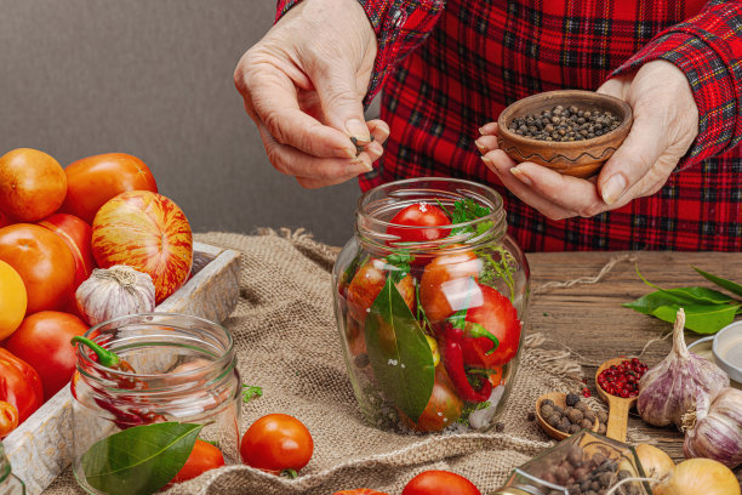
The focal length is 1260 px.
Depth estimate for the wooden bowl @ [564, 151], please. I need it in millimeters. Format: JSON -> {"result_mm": 828}
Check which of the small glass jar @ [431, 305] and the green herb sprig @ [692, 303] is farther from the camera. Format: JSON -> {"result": "green herb sprig"}
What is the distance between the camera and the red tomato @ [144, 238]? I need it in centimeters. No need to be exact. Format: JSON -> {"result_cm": 86}
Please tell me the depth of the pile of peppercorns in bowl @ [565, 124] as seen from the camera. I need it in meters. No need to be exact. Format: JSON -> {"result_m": 0.88}
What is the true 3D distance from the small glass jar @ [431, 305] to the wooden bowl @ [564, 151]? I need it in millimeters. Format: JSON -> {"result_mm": 140}
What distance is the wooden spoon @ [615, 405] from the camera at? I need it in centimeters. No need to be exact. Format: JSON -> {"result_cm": 85}
